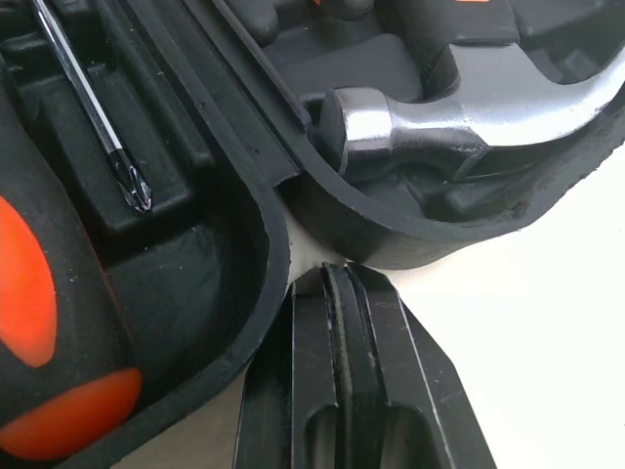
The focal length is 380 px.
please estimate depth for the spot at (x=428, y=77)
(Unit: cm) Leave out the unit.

11.0

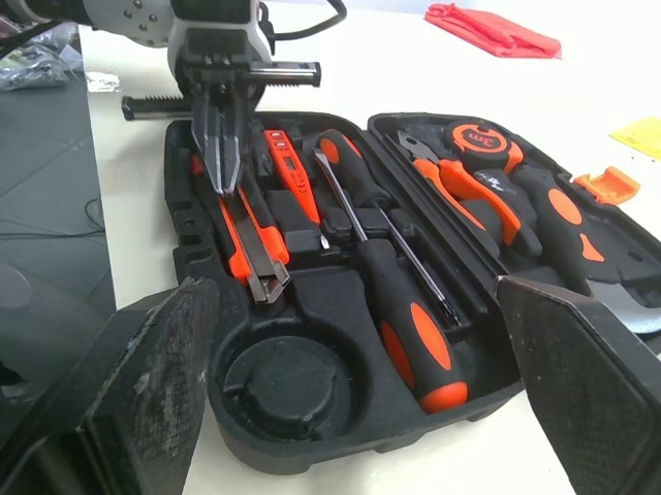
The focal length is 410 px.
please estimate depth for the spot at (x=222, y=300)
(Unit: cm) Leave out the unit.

18.2

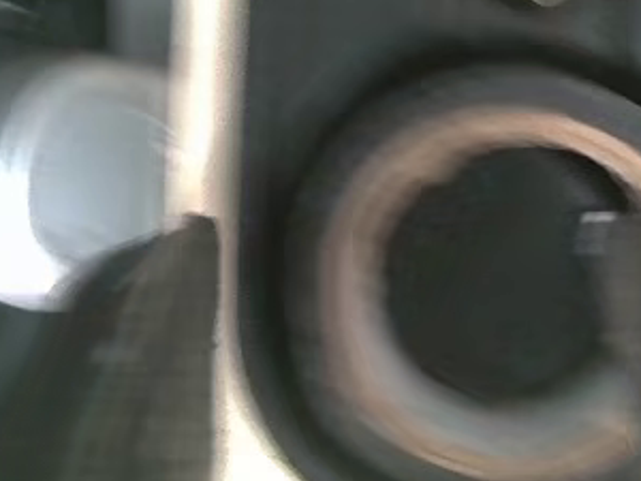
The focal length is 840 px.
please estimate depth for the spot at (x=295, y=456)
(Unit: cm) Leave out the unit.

11.5

